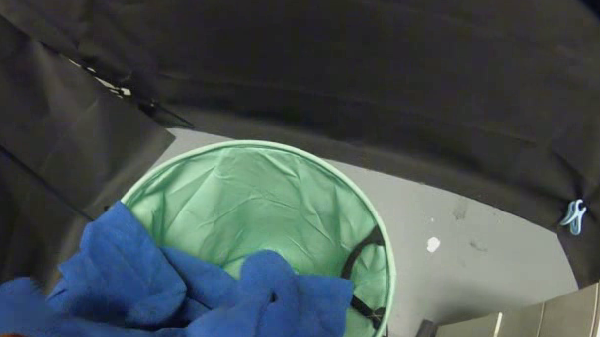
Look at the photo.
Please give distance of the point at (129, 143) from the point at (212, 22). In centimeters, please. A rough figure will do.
47
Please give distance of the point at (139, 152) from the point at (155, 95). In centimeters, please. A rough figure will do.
21
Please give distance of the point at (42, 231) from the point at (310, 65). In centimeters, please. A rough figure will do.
87
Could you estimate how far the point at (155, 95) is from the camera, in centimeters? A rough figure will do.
85
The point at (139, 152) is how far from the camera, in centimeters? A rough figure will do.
88
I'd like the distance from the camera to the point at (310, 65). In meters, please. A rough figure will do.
0.70
